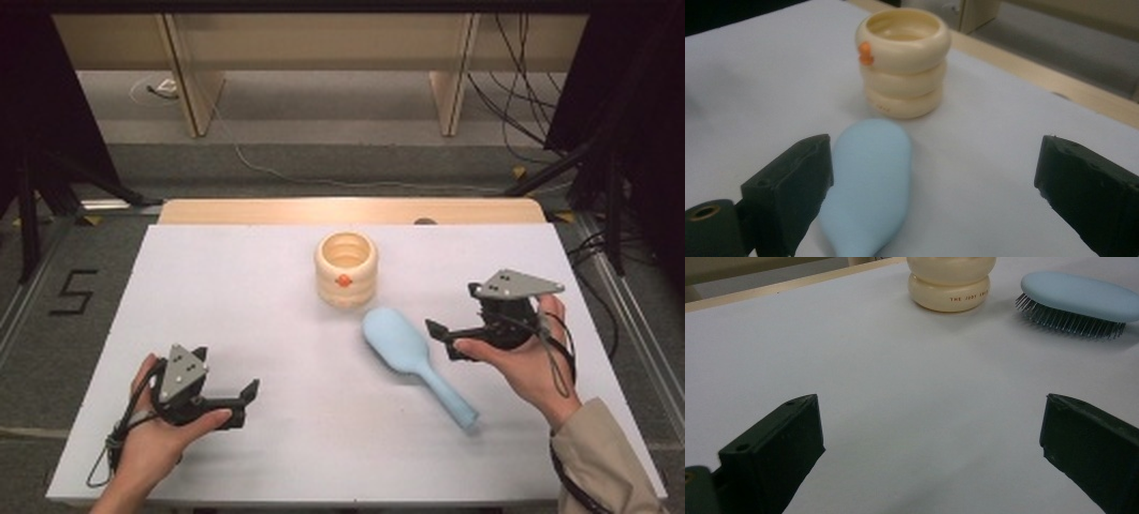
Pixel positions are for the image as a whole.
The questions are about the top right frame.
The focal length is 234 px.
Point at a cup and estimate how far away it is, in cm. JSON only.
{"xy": [903, 61], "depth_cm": 22.7}
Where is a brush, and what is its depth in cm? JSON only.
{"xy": [869, 177], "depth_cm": 19.2}
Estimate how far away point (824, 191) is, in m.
0.08
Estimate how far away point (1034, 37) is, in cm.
190.4
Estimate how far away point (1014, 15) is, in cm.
216.5
